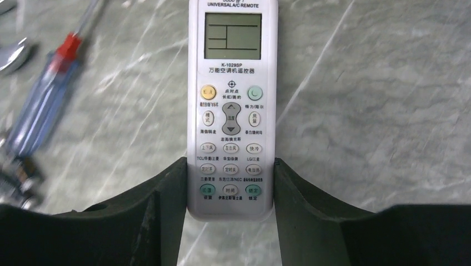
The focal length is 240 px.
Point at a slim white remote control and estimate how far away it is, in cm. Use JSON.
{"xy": [233, 25], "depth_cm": 13.0}
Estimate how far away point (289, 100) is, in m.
0.16
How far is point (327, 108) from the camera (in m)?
0.16
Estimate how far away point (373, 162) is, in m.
0.16
